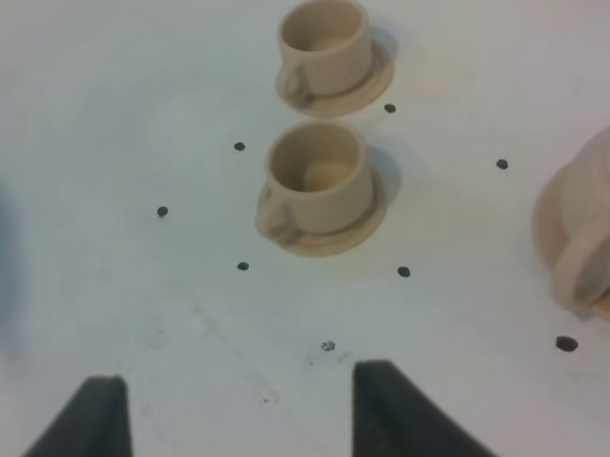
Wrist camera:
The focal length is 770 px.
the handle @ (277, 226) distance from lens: 16.9 inches
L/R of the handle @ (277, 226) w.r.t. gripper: right
